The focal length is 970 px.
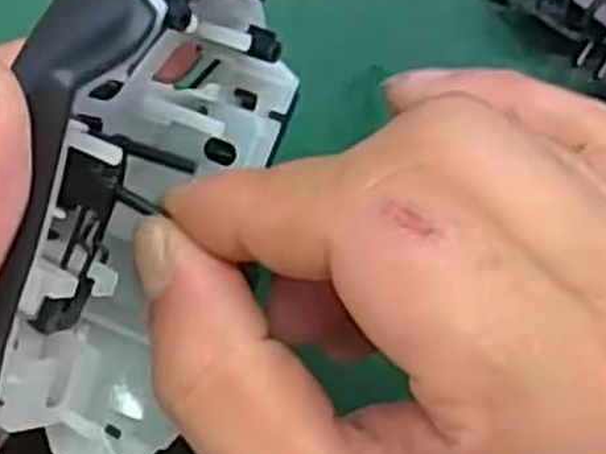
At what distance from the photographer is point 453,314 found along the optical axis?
0.495 feet

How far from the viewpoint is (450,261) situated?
152 millimetres

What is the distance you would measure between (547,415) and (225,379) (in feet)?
0.178

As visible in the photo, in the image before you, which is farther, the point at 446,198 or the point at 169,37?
the point at 169,37

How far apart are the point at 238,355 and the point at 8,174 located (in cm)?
5.6

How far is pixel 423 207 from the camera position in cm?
15.5

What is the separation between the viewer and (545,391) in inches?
5.83

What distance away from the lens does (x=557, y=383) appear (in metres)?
0.148

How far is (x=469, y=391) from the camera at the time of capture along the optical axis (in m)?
0.151

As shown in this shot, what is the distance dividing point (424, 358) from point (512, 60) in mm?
201

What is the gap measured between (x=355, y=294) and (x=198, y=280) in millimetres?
34

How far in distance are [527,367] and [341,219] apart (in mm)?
35

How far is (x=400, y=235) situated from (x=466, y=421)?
2.9 cm

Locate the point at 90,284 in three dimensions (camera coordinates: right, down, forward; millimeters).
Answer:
(-42, 11, 189)

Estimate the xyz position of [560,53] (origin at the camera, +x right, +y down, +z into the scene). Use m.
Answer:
(0.080, -0.056, 0.335)

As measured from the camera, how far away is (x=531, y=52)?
1.102 feet

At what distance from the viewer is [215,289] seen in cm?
17.9

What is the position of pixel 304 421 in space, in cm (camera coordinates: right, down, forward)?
(0.0, 3.4, 17.6)

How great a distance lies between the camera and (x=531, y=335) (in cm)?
15.0
